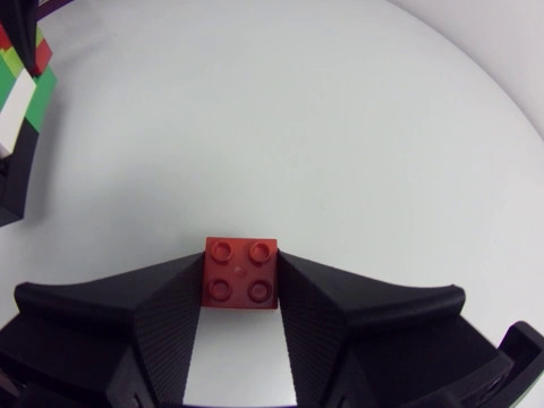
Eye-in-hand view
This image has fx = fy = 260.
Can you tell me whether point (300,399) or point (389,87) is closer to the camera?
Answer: Point (300,399).
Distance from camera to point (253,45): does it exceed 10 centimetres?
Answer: Yes.
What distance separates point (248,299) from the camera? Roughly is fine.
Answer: 10 centimetres.
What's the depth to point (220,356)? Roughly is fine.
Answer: 12 centimetres.
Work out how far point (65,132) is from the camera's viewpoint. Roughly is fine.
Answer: 17 centimetres.
